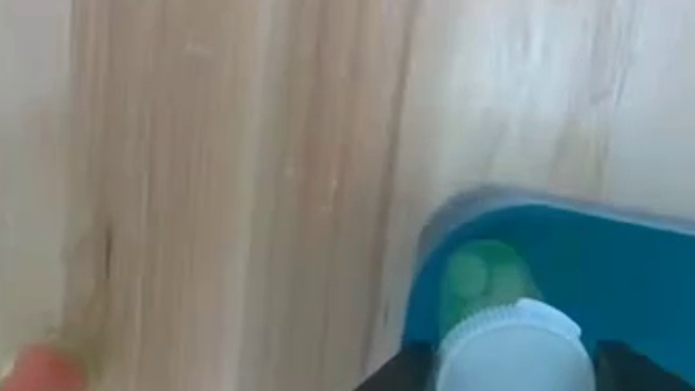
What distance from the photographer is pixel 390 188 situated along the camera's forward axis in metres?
0.173

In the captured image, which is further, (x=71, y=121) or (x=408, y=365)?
(x=71, y=121)

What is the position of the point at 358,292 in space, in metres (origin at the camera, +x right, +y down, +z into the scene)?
(0.004, 0.026, 0.178)

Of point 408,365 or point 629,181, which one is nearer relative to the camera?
point 408,365

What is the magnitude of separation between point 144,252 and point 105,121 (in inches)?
1.29

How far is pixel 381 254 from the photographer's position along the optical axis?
0.578 ft

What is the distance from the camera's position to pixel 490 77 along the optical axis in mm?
167

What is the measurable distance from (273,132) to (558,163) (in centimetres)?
7.2

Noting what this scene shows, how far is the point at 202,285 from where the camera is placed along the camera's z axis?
0.179 m

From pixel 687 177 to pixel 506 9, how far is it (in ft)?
0.214

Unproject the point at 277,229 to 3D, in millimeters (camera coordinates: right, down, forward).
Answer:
(-17, 9, 176)

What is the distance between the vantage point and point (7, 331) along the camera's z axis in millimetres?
182

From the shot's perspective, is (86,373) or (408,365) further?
(86,373)

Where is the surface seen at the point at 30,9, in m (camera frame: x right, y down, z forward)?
(-0.070, -0.041, 0.169)

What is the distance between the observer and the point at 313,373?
7.17 inches

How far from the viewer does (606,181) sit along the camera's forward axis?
0.559ft

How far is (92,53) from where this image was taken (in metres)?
0.170

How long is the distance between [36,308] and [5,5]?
72 mm

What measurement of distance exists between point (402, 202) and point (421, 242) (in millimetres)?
11

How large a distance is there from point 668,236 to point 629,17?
58mm

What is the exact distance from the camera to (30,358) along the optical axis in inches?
7.00
